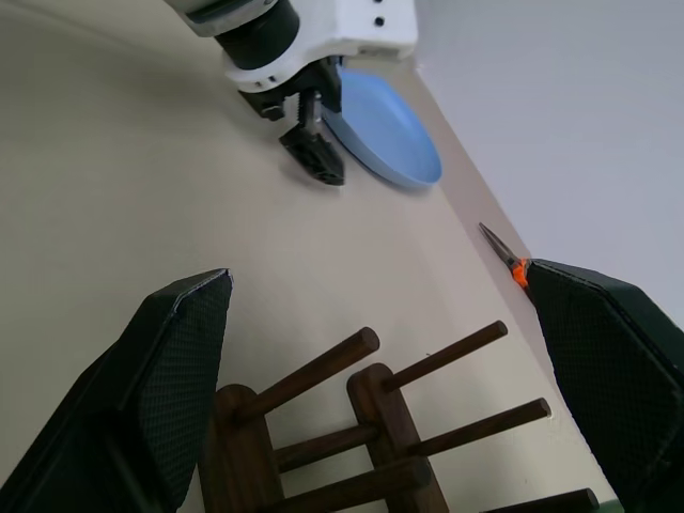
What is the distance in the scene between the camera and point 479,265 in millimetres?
466

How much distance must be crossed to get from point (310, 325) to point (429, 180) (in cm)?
27.4

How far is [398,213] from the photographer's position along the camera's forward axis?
16.04 inches

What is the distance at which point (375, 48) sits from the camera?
24.8 cm

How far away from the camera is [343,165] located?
338mm

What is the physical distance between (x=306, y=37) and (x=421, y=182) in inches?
8.84

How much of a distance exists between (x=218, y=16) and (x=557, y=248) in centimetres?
55.1

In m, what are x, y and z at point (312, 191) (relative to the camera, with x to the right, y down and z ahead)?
(-0.019, -0.050, 0.330)

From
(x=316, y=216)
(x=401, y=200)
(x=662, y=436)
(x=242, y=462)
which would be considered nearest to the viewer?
(x=662, y=436)

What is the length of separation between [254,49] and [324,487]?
0.738 ft

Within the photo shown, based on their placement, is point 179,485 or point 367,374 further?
point 367,374

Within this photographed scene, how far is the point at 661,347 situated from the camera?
6.0cm

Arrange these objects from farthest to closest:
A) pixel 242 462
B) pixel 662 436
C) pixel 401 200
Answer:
1. pixel 401 200
2. pixel 242 462
3. pixel 662 436

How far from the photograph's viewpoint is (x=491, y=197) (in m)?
0.649

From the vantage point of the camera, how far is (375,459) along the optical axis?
223 millimetres

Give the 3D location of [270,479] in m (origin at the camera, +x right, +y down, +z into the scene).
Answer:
(-0.026, 0.089, 0.166)

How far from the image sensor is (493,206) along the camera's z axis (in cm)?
62.5

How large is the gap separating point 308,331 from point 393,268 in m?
0.121

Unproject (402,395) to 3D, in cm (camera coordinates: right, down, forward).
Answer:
(3.8, 8.2, 24.6)

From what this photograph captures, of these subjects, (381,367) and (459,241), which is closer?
(381,367)

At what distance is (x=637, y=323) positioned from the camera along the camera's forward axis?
0.212 feet

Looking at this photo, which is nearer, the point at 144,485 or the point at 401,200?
the point at 144,485

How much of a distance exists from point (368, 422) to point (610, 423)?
0.173 meters
